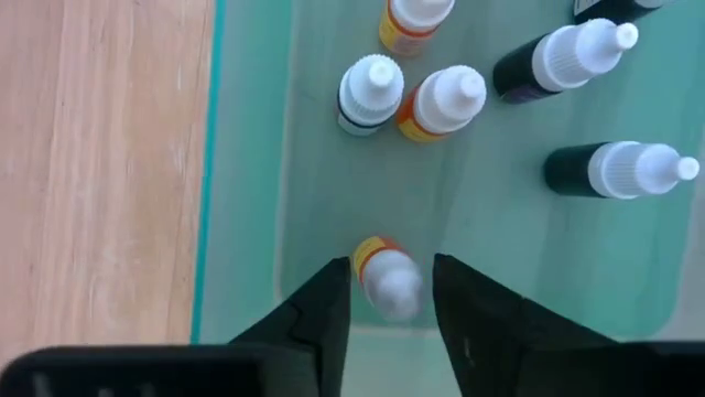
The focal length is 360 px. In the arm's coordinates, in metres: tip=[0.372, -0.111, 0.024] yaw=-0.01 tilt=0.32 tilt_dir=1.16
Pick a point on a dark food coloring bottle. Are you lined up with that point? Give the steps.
Dark food coloring bottle: at (625, 170)
Going straight down, the gripper lands at: (388, 264)
Error right in the image ≈ 0.068 m
Error up in the image ≈ 0.028 m
Image right, in the arm's axes = (cos(yaw), sin(yaw)) = (cos(-0.01), sin(-0.01)) = (1.000, -0.010)
Image up, in the arm's axes = (-sin(yaw), cos(yaw)) = (0.010, 1.000)
Move = error right × image right + error up × image up = 0.068 × (1.000, -0.010) + 0.028 × (0.010, 1.000) = (0.068, 0.027) m
New position = tip + move = (0.372, -0.111) + (0.068, 0.027) = (0.440, -0.084) m
Distance to move = √(0.068² + 0.027²) = 0.073 m
Lined up (within 0.02 m)? 0.073 ≥ 0.02, so no
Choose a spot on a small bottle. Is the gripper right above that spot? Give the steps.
Small bottle: at (554, 64)
Going straight down, the gripper lands at: (388, 264)
Error right in the image ≈ 0.047 m
Error up in the image ≈ 0.058 m
Image right, in the arm's axes = (cos(yaw), sin(yaw)) = (cos(-0.01), sin(-0.01)) = (1.000, -0.010)
Image up, in the arm's axes = (-sin(yaw), cos(yaw)) = (0.010, 1.000)
Move = error right × image right + error up × image up = 0.047 × (1.000, -0.010) + 0.058 × (0.010, 1.000) = (0.048, 0.058) m
New position = tip + move = (0.372, -0.111) + (0.048, 0.058) = (0.420, -0.053) m
Distance to move = √(0.048² + 0.058²) = 0.075 m
Lined up (within 0.02 m)? 0.075 ≥ 0.02, so no
